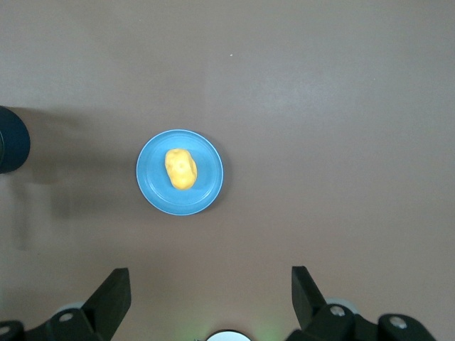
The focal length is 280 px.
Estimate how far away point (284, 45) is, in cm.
58.7
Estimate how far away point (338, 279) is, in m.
0.676
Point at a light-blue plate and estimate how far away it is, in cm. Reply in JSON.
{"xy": [174, 202], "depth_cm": 64.7}
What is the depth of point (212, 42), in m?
0.592
